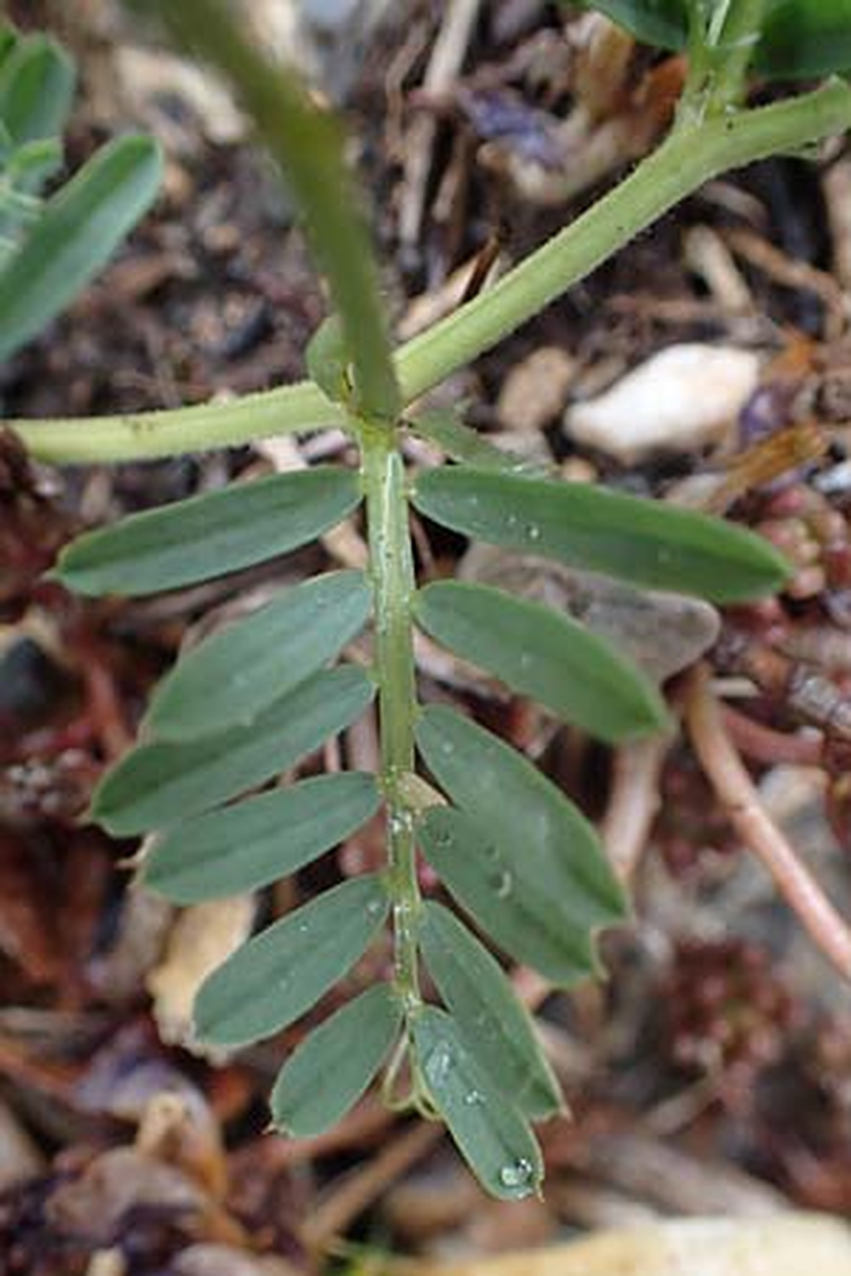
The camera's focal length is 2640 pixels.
Prompt: Could you estimate how far the green stem at (392, 681) is from the camera (inches)? A rough figure will do.
Response: 4 inches

Prompt: Please tell me the depth of the white stone at (668, 404) as seen from the camera. Use inches. A rough figure will do.
Response: 5 inches

Prompt: What depth would a depth sensor at the camera report for pixel (21, 608) (inches)? A rough figure will do.
Response: 5 inches

Prompt: I'm trying to figure out if pixel (109, 1013) or the green leaflet at (605, 531) is closer to the camera. Which?
Response: the green leaflet at (605, 531)

Prompt: Camera distance of pixel (188, 321) (inches)? A rough figure will do.
Response: 6 inches

Prompt: What depth would a depth sensor at the camera report for pixel (4, 645) (inches)? A rough figure will do.
Response: 5 inches

Prompt: Measure how far the green stem at (392, 681) and the white stone at (668, 404) are from each other. Use inches. A rough figure will do.
Response: 1 inch

Prompt: Estimate the true distance between the green leaflet at (605, 531) and pixel (4, 645). Use inches. A rough figure will do.
Response: 2 inches

